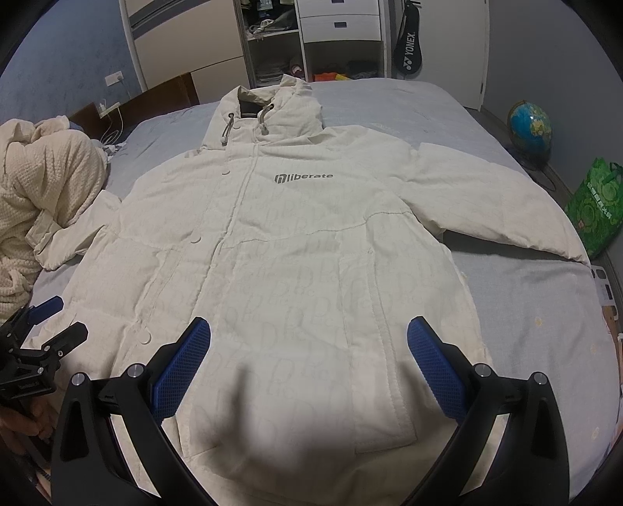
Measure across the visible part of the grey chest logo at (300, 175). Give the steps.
Physical size ≈ 7.3 cm
Edges: (273, 179), (325, 173)
Size in pixels = √((325 − 273)² + (179 − 173)²) = 52 px
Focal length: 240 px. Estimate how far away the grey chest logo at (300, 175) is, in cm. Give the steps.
Distance from the camera = focal length × physical size / size in pixels = 240 × 7.3 / 52 = 33.7 cm
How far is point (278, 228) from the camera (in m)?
0.262
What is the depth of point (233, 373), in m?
0.144
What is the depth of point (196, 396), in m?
0.135
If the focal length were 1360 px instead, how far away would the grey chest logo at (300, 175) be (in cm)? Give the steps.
Distance from the camera = focal length × physical size / size in pixels = 1360 × 7.3 / 52 = 190.9 cm
